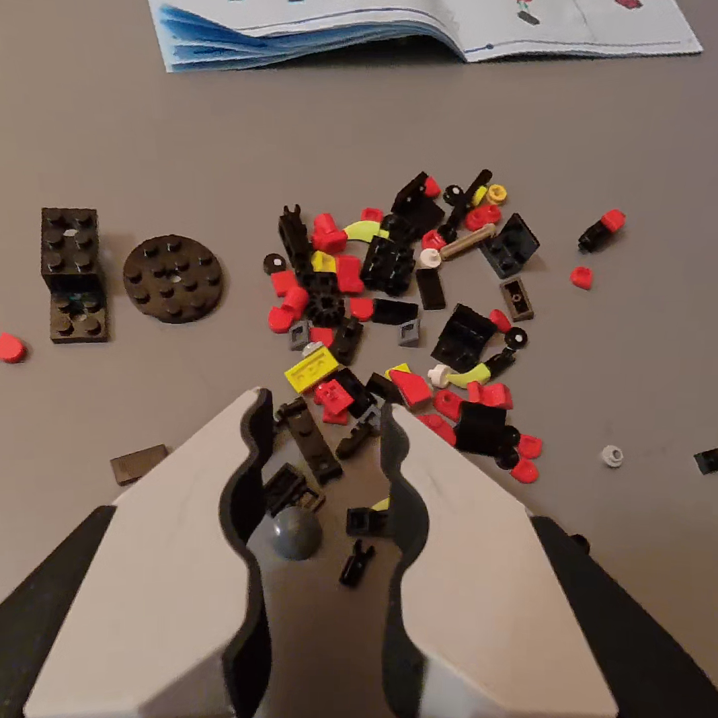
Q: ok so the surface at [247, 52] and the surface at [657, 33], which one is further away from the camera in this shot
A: surface at [657, 33]
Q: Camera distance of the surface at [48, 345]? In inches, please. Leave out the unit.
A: 7
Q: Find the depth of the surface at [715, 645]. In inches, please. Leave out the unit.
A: 7
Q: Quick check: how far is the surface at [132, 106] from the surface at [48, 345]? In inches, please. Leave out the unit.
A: 4
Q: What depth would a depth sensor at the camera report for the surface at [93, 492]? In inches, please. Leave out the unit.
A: 6
